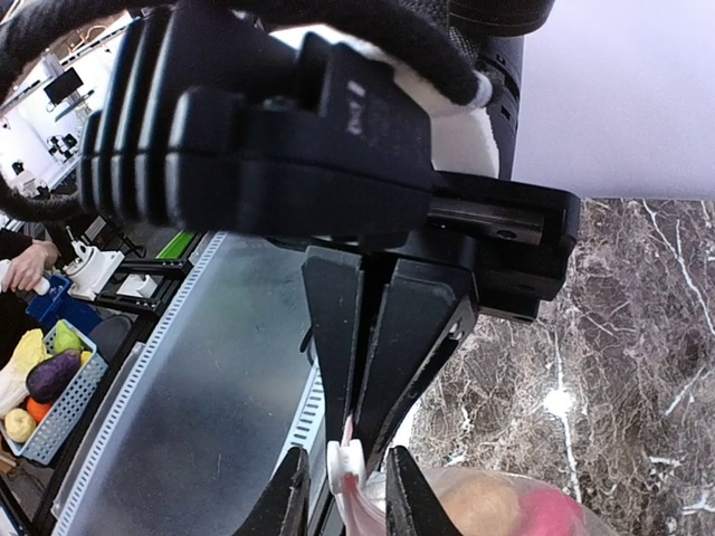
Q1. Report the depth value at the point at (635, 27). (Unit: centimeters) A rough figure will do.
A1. It's about 35 cm away.

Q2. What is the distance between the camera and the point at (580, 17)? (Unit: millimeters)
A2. That's 381 mm.

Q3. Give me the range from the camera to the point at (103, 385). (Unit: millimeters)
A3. That's 625 mm.

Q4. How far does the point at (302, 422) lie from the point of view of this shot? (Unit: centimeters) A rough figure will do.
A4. Depth: 46 cm.

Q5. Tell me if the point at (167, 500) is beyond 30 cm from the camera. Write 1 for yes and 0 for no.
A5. 1

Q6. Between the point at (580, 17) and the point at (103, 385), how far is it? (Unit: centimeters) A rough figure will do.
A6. Approximately 102 cm.

